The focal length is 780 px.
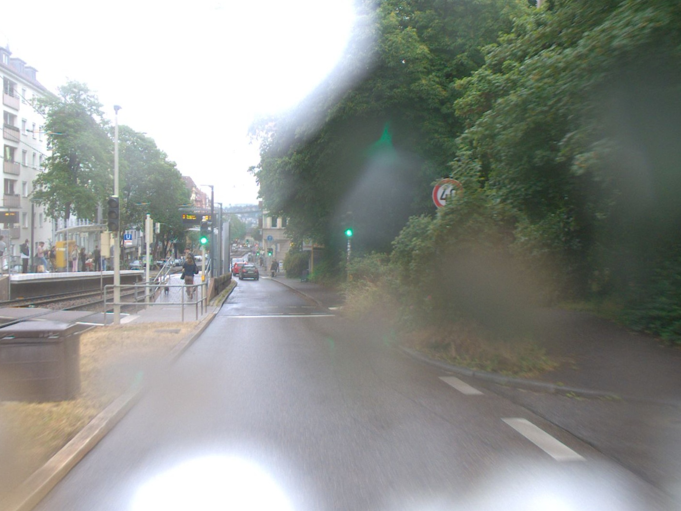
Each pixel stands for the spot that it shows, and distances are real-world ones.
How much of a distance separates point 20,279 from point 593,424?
31.6 m

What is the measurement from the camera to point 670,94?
8136 millimetres

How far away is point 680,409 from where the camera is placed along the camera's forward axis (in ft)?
25.9

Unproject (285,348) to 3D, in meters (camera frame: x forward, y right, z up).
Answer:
(14.45, -1.03, -1.65)

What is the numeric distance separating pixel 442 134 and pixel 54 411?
23.0 meters

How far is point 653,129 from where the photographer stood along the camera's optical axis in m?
7.55

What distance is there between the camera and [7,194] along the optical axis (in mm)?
67839

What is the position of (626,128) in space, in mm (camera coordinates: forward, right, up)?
(8564, 3101, 1318)

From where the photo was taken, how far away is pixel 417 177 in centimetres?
2925

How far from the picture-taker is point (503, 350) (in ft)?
35.4

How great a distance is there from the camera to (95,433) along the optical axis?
662cm

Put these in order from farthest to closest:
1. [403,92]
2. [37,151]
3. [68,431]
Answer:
[37,151]
[403,92]
[68,431]

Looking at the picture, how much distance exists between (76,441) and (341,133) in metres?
23.5

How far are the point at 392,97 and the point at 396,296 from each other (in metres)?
12.5

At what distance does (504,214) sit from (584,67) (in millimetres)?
3332

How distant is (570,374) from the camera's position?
9614 mm

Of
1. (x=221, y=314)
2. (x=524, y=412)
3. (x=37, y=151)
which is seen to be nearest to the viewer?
(x=524, y=412)

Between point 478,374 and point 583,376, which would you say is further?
point 478,374

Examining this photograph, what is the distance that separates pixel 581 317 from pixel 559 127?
12.9 ft

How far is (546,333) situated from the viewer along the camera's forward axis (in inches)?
486

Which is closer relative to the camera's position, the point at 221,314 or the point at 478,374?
the point at 478,374

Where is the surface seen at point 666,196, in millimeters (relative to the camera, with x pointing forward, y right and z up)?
(12773, 5267, 904)

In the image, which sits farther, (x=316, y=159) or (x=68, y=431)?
(x=316, y=159)
